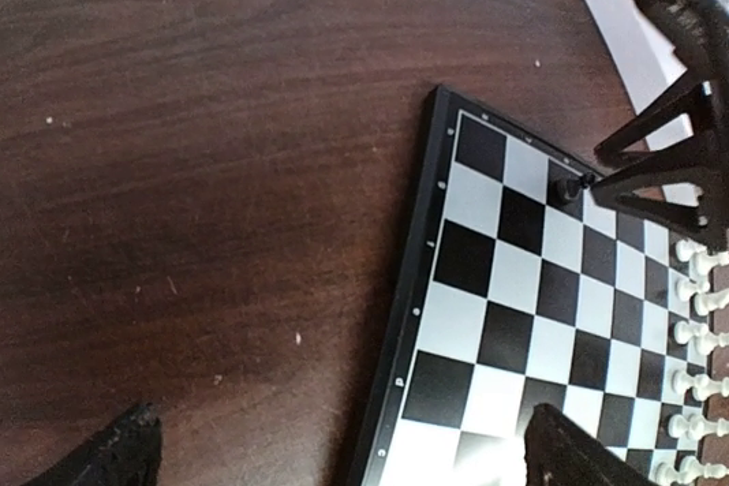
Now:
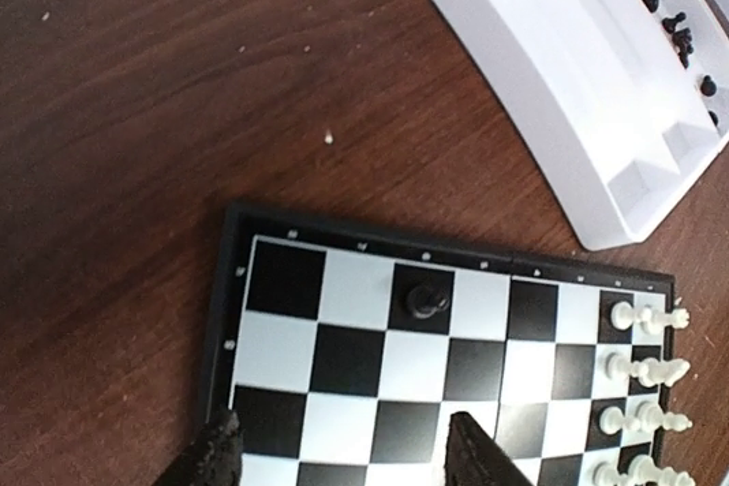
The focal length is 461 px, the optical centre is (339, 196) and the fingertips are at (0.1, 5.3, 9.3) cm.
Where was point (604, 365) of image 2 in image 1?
[674, 283]
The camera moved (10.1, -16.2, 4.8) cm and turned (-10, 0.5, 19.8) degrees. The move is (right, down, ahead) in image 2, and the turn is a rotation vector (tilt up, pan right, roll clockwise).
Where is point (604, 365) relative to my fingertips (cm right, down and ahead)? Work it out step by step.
Same point in image 1: (674, 283)
Lens distortion: too large to triangulate
Depth by eye ≈ 22.1 cm
Right of the camera ≈ 15.1 cm
Down from the camera ≈ 9.6 cm
Offset = (right, down, depth) - fingertips = (15.1, 9.6, 22.1) - (0.1, 5.3, 9.3) = (15.0, 4.3, 12.8) cm
Would the fingertips close on that exact spot? no
